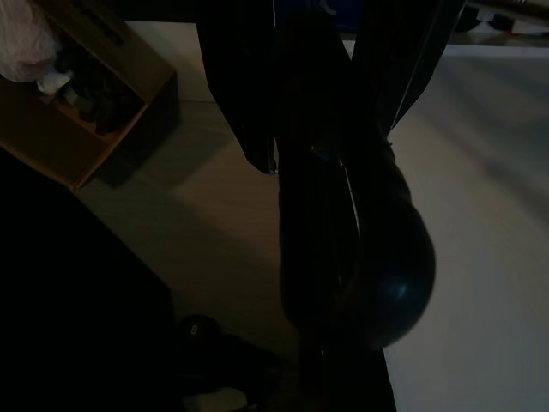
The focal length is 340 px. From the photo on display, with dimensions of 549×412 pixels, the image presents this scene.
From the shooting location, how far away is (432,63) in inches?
2.49

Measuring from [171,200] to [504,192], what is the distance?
2.427 ft

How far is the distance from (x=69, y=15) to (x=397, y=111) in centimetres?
62.2

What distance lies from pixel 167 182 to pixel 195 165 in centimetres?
8.9

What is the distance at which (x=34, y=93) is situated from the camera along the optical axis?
2.172 feet

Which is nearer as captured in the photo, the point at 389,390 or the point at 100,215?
the point at 389,390

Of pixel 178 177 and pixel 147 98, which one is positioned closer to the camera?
pixel 147 98

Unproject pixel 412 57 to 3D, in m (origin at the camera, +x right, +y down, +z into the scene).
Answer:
(0.025, -0.028, 0.062)

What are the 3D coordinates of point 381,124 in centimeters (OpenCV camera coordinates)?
(2.1, -1.7, 6.7)

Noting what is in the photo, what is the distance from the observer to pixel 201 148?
790 mm

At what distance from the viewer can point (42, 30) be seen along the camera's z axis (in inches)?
20.96

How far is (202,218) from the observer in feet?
2.92

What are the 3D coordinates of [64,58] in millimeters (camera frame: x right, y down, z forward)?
(-374, -269, 591)

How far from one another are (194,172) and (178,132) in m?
0.10

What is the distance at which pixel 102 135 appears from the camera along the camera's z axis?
72.8cm

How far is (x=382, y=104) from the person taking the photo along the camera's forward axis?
6.8 cm

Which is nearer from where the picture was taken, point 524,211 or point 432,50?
point 432,50

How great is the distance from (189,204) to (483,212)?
712 mm

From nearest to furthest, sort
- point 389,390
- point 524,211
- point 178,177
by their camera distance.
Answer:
point 389,390
point 524,211
point 178,177

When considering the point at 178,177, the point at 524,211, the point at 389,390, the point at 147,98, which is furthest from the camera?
the point at 178,177

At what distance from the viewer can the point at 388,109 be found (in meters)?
0.07

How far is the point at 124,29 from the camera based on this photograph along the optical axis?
612 mm

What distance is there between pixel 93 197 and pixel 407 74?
3.078ft
